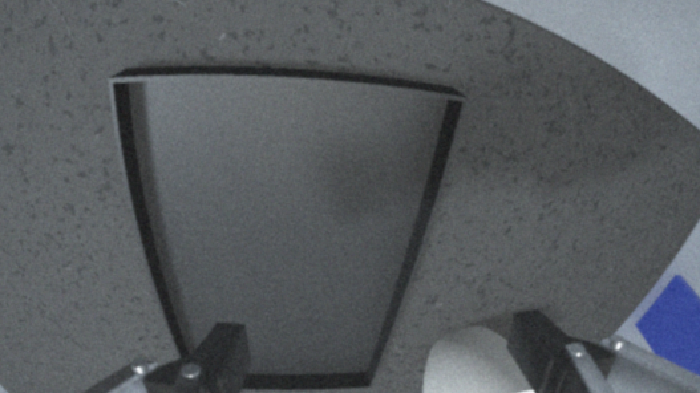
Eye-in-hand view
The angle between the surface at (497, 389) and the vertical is 1°.
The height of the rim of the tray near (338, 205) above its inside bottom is 1.4cm.
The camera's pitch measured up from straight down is 34°.
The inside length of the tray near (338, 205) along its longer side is 21.0cm.
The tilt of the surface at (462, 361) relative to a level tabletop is 77°.
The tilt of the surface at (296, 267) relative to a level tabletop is 0°.
